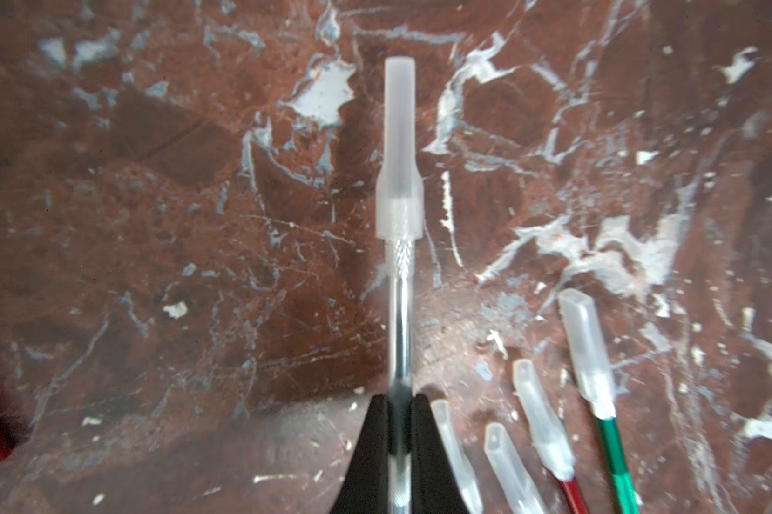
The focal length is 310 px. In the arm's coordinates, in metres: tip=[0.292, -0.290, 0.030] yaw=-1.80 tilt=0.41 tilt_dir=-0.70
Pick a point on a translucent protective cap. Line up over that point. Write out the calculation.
Translucent protective cap: at (545, 425)
Going straight down, the gripper lands at: (389, 378)
Error right in the image ≈ 0.055 m
Error up in the image ≈ -0.017 m
Image right, in the arm's axes = (cos(yaw), sin(yaw)) = (cos(-1.80), sin(-1.80)) = (-0.227, -0.974)
Image up, in the arm's axes = (-sin(yaw), cos(yaw)) = (0.974, -0.227)
Move = error right · image right + error up · image up = 0.055 · (-0.227, -0.974) + (-0.017) · (0.974, -0.227) = (-0.029, -0.050) m
Target = tip + move = (0.292, -0.290) + (-0.029, -0.050) = (0.263, -0.340) m
Length of the move = √((-0.029)² + (-0.050)²) = 0.058 m
Lined up already (within 0.02 m)? 0.058 ≥ 0.02, so no
